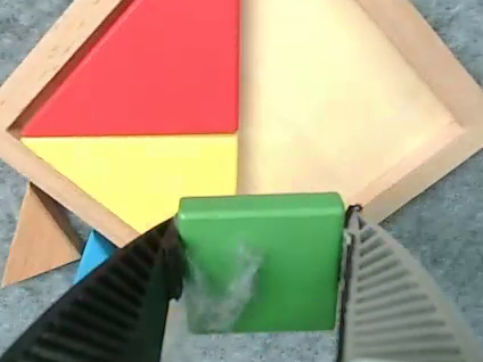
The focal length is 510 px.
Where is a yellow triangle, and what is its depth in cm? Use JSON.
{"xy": [140, 174], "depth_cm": 16.4}
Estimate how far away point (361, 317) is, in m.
0.090
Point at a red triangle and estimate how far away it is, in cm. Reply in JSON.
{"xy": [163, 55], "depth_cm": 14.6}
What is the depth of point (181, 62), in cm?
14.7
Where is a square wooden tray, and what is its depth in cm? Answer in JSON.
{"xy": [389, 14], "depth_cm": 14.3}
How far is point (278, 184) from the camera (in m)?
0.175
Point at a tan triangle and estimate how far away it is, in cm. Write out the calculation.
Pixel: (42, 238)
Opposite edges: (15, 234), (79, 252)
Span in pixels = sqrt((79 - 15)**2 + (252 - 234)**2) = 66 px
Real span ~ 2.2 cm
Depth = focal length * real span / span in pixels = 510 * 2.2 / 66 = 17.0 cm
